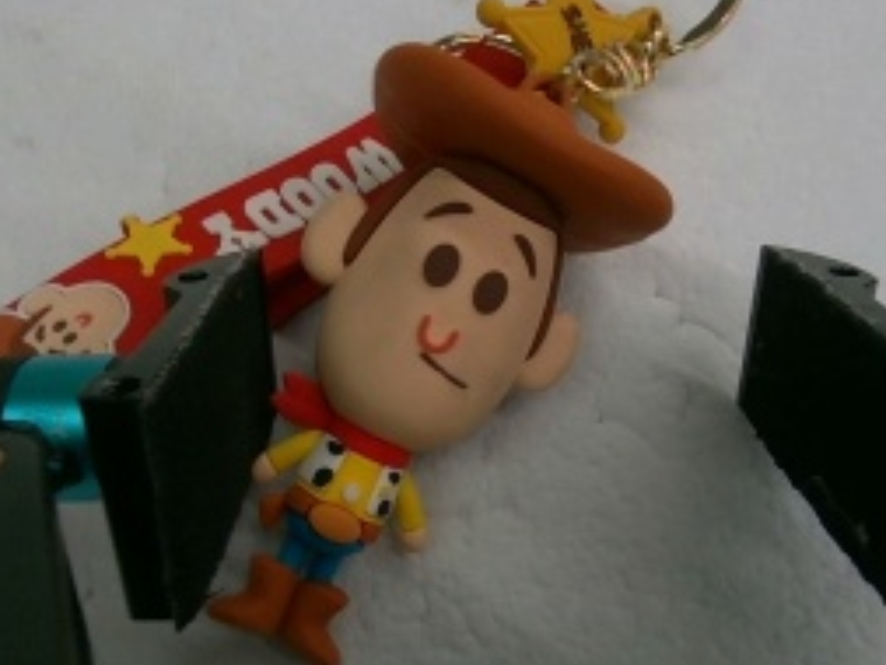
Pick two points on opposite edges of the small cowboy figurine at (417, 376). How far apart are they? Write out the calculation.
Actual span: about 6.6 cm
Opposite edges: (295, 650), (542, 100)
Apparent span = sqrt((542 - 295)^2 + (650 - 100)^2) = 603 px
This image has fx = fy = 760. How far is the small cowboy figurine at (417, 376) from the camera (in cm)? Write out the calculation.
Depth = focal length * actual span / apparent span = 760 * 6.6 / 603 = 8.3 cm
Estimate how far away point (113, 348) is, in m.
0.09
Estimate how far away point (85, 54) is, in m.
0.12
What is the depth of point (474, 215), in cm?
8.2
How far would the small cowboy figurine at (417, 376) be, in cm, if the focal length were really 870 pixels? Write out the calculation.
Depth = focal length * actual span / apparent span = 870 * 6.6 / 603 = 9.5 cm
